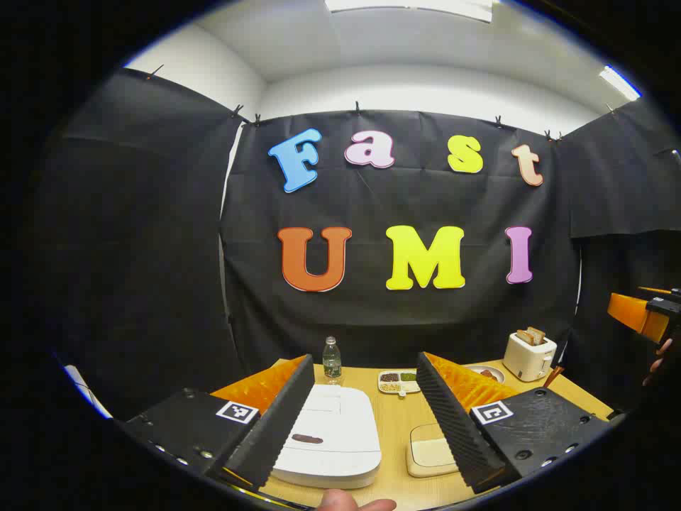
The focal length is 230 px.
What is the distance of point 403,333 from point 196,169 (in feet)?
3.909

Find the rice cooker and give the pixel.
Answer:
(330, 434)

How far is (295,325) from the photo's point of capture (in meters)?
0.923

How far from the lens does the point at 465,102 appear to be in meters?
0.876

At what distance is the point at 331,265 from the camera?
935mm

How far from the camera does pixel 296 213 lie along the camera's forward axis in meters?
0.968

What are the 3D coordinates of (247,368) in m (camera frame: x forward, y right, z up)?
(0.945, -0.495, -0.635)

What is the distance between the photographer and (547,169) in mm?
677

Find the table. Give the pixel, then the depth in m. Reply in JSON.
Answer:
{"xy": [394, 426], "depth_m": 0.415}

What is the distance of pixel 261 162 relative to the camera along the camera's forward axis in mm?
992

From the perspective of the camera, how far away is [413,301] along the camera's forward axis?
2.862ft

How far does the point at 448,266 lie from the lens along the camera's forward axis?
2.785ft

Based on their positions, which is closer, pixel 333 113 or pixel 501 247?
pixel 501 247

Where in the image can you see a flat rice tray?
[430, 451]

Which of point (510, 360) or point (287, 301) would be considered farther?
point (287, 301)

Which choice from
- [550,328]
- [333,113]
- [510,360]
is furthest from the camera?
[333,113]

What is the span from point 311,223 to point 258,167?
44.3cm

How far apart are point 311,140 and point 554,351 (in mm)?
1396

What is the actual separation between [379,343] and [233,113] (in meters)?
1.460

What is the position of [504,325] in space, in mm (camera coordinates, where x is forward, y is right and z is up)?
(737, 688, -344)
